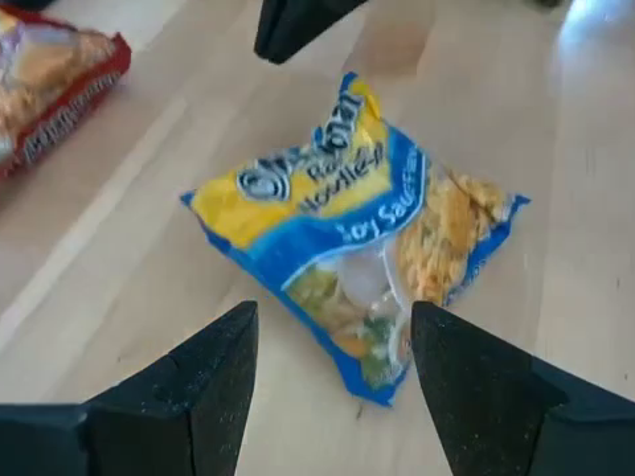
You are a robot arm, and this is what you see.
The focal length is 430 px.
Q: i need the depth for the point at (528, 303)
(in mm) Leave out the unit.
A: 207
Q: Which one is deeper in the image, the point at (471, 146) or the point at (11, 299)?
A: point at (471, 146)
Q: distance from camera to the point at (622, 299)? (in mm) Leave out the unit.
A: 210
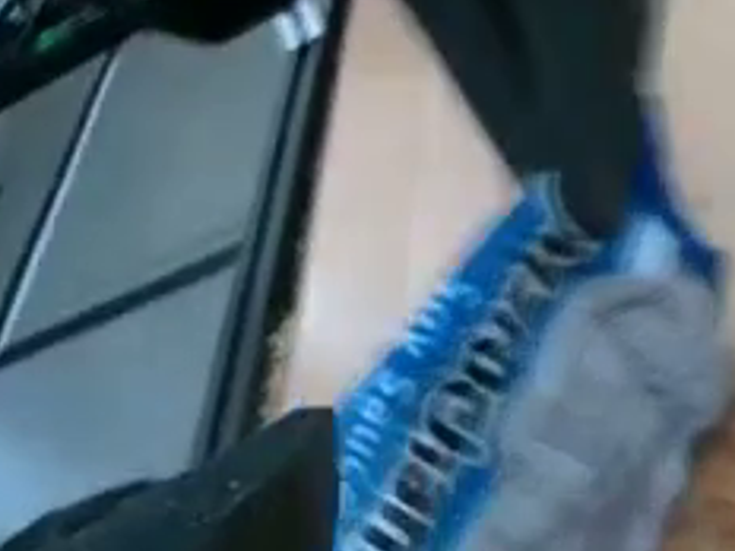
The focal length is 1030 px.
Q: i need the depth for the point at (375, 14)
(in mm) Leave out the unit.
A: 451
Q: Which one is deeper in the image, the point at (280, 191) or the point at (17, 416)?
A: point at (17, 416)
Q: distance from camera to the point at (7, 216)? (in mm) Leave out the unit.
A: 2688
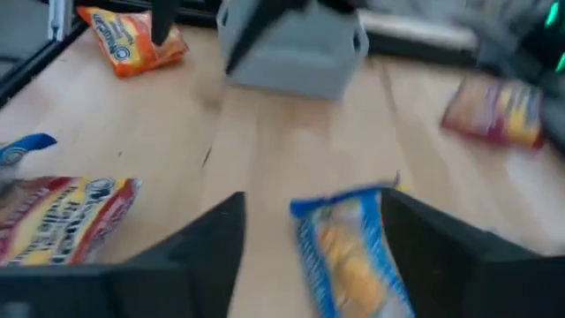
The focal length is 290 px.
Q: i need the depth for the point at (93, 121)
(in mm) Leave out the unit.
A: 321
Q: Which one is deeper in the image, the point at (89, 208) or the point at (83, 28)?
A: point at (83, 28)
Q: distance from camera to the point at (351, 223)? (in mm) Leave out the unit.
A: 255
